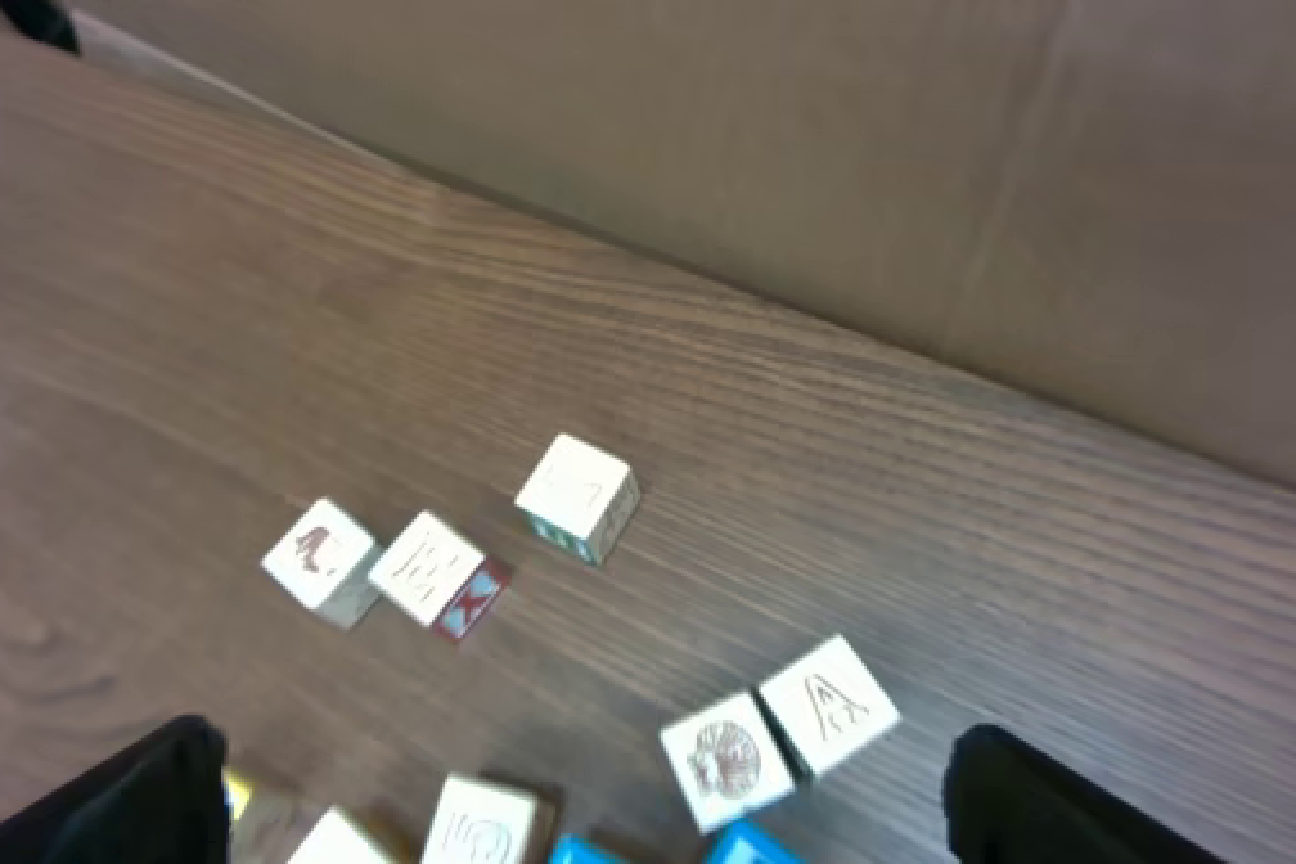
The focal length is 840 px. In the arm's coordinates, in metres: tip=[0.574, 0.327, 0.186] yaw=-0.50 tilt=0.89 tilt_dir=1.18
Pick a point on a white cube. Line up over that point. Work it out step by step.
White cube: at (721, 744)
Where the gripper would land: (692, 831)
Error right in the picture ≈ 0.011 m
Error up in the picture ≈ 0.022 m
Picture right, in the arm's axes = (cos(yaw), sin(yaw)) = (cos(-0.50), sin(-0.50)) = (0.878, -0.479)
Picture up, in the arm's axes = (-sin(yaw), cos(yaw)) = (0.479, 0.878)
Move = error right * picture right + error up * picture up = 0.011 * (0.878, -0.479) + 0.022 * (0.479, 0.878) = (0.020, 0.014) m
Goal = tip + move = (0.574, 0.327) + (0.020, 0.014) = (0.594, 0.341) m
Distance to move = sqrt(0.020^2 + 0.014^2) = 0.024 m
Lined up already (within 0.02 m)? 0.024 >= 0.02, so no
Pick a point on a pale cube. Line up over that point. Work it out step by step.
Pale cube: at (320, 561)
Where the gripper would land: (692, 831)
Error right in the picture ≈ -0.124 m
Error up in the picture ≈ 0.086 m
Picture right, in the arm's axes = (cos(yaw), sin(yaw)) = (cos(-0.50), sin(-0.50)) = (0.878, -0.479)
Picture up, in the arm's axes = (-sin(yaw), cos(yaw)) = (0.479, 0.878)
Move = error right * picture right + error up * picture up = -0.124 * (0.878, -0.479) + 0.086 * (0.479, 0.878) = (-0.068, 0.135) m
Goal = tip + move = (0.574, 0.327) + (-0.068, 0.135) = (0.506, 0.462) m
Distance to move = sqrt((-0.068)^2 + 0.135^2) = 0.151 m
Lined up already (within 0.02 m)? 0.151 >= 0.02, so no
